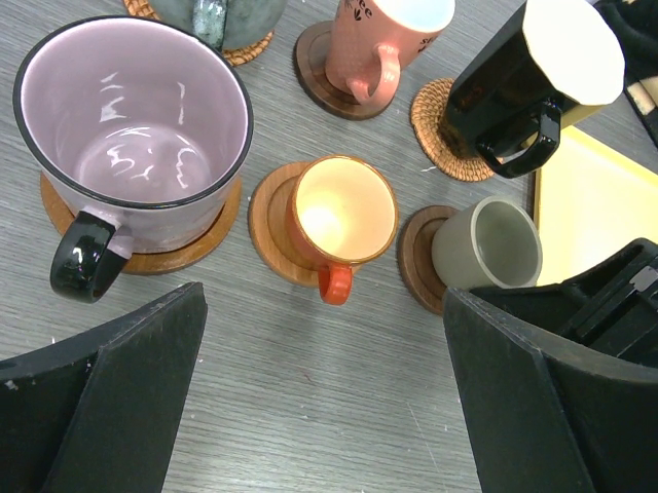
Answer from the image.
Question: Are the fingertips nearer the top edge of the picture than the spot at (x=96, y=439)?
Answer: yes

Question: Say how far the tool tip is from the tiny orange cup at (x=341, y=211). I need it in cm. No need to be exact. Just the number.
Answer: 9

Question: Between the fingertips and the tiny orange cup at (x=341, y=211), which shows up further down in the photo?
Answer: the fingertips

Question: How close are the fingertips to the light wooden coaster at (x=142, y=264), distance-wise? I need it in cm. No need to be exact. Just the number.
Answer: 13

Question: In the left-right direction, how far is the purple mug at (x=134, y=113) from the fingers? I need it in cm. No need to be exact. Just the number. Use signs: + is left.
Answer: +10

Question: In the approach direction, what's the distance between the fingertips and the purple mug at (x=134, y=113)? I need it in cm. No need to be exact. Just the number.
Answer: 11

